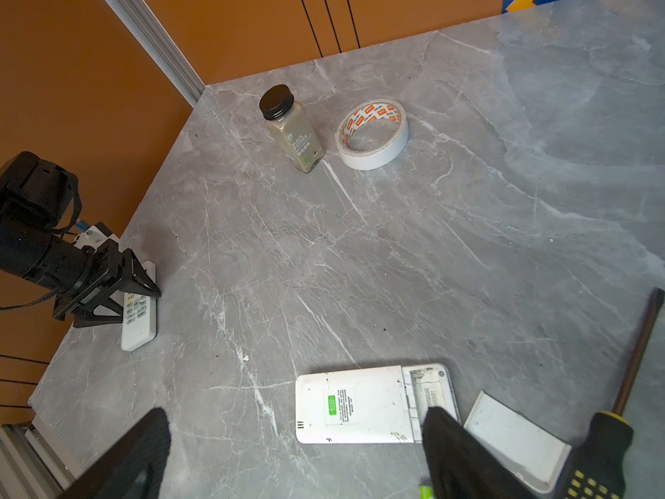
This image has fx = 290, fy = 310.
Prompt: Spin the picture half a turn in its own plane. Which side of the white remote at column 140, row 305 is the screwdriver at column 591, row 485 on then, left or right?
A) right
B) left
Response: B)

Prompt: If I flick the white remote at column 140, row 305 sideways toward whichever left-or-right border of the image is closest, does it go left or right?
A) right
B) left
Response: B)

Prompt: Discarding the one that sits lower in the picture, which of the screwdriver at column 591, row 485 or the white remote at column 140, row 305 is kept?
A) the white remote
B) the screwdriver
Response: A)

